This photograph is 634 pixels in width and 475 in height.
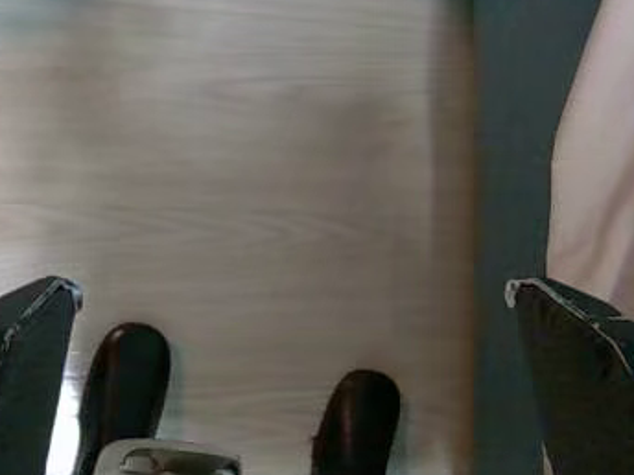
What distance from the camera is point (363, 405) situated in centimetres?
71.6

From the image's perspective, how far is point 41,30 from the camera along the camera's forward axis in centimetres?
66.0

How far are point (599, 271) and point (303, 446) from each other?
32.8cm

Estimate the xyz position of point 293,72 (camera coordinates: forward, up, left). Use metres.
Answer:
(0.724, 0.161, 0.023)

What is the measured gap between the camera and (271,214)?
71.9 centimetres

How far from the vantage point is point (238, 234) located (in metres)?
0.71

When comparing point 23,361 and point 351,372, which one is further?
point 351,372

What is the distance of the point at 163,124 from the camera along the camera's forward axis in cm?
68.9

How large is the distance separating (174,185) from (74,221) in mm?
97

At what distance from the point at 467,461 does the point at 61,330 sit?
73.8 cm

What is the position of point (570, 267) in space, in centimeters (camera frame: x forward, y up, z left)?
(58.4, -2.1, -18.7)

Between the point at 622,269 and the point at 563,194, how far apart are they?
8.1 cm

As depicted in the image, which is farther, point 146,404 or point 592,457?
point 146,404

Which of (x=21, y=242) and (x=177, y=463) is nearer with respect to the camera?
(x=177, y=463)

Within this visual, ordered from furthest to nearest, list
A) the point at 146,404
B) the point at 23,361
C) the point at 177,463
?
1. the point at 146,404
2. the point at 177,463
3. the point at 23,361

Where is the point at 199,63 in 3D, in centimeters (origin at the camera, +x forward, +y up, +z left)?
(69.9, 16.5, 11.1)

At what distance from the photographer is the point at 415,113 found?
0.76 meters

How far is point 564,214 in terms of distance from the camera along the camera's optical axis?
22.97 inches

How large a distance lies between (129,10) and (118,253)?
22.8 centimetres

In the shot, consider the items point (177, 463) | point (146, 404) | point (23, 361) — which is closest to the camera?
point (23, 361)

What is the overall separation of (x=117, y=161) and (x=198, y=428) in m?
0.26

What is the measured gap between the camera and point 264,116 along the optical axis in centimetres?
71.6

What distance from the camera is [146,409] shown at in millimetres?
650
